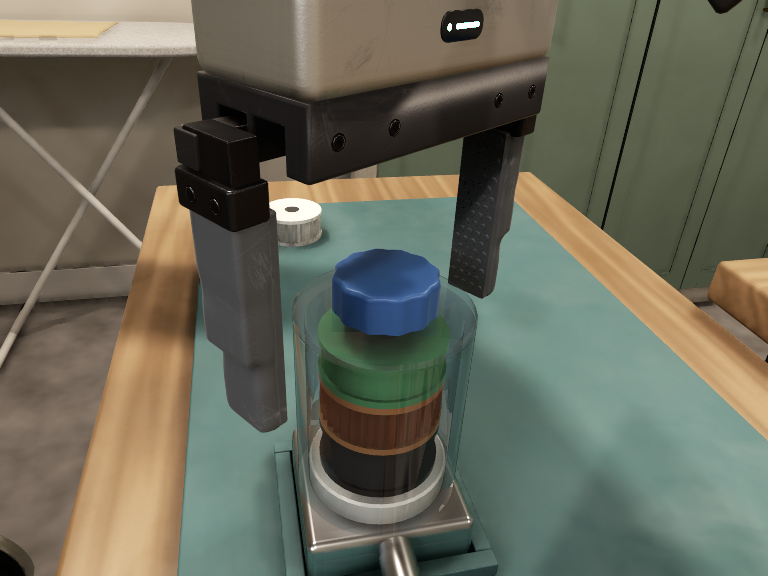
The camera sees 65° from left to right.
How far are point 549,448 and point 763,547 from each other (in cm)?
10.4

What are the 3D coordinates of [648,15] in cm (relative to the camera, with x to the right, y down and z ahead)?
(68.5, -70.6, 155.6)

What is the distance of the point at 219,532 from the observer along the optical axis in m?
0.274

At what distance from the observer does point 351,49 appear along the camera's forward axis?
13.9 cm

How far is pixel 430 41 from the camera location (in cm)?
15.8

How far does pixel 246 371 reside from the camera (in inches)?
7.12

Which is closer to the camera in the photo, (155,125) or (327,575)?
(327,575)

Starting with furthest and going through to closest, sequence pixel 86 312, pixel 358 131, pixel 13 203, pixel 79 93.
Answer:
pixel 86 312 → pixel 13 203 → pixel 79 93 → pixel 358 131

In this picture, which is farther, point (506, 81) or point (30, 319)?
point (30, 319)

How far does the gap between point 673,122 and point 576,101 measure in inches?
13.00

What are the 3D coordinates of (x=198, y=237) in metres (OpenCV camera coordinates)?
(-0.051, -0.014, 0.164)

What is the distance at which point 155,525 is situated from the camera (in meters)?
0.289

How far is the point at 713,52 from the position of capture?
1.655 m

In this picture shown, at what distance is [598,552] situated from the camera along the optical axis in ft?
0.896

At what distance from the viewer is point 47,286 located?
198.5 centimetres

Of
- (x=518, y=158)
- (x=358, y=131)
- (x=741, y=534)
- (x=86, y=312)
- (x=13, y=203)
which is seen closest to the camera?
(x=358, y=131)

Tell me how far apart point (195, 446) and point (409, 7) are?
0.252 metres

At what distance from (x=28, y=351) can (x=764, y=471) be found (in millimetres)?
1929

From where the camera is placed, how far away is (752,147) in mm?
1845

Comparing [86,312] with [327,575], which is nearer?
[327,575]

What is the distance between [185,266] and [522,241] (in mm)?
300

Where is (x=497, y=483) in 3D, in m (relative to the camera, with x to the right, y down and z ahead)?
(0.058, 0.099, 0.305)

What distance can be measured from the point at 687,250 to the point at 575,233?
1.611m
